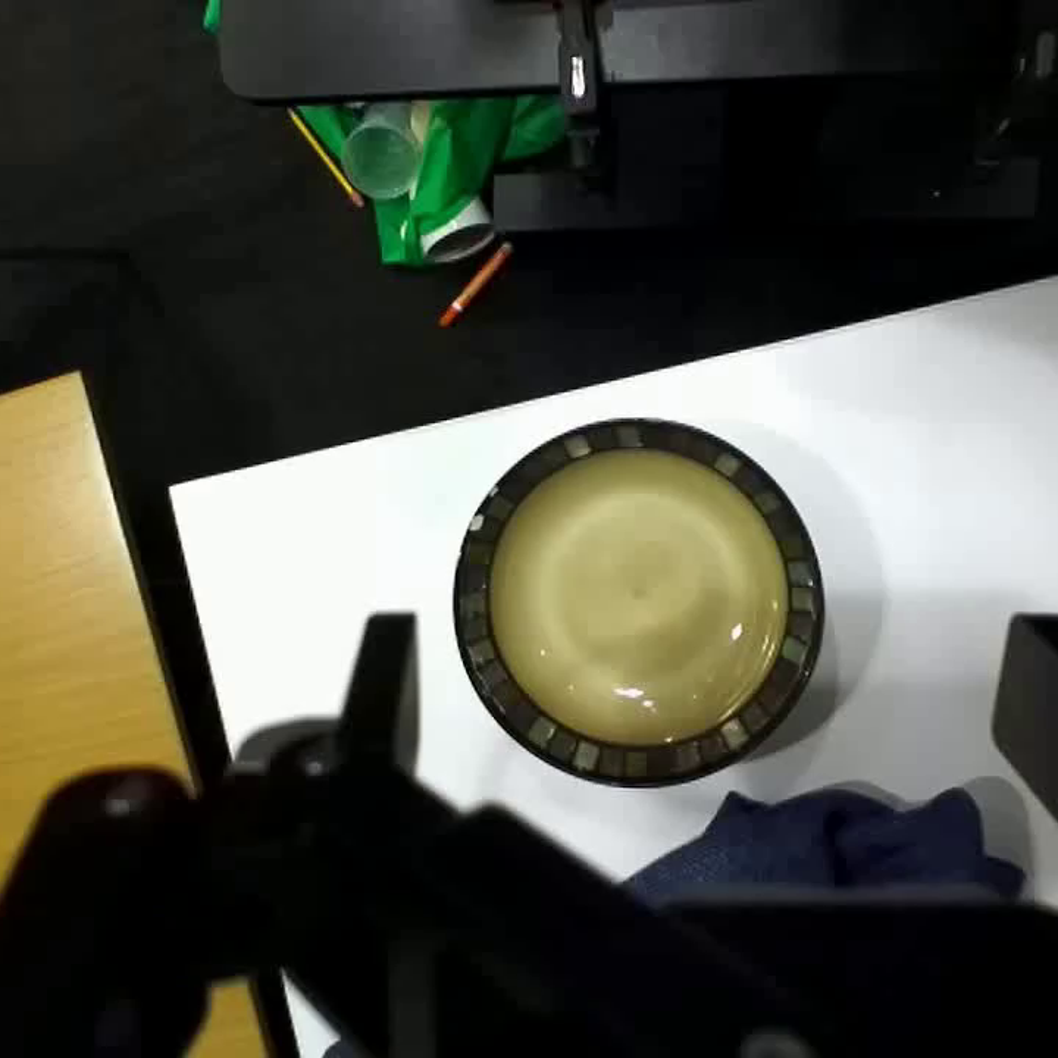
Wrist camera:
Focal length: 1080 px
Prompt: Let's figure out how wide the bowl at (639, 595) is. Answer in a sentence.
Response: The span of the bowl at (639, 595) from edge to edge is 20.6 centimetres.

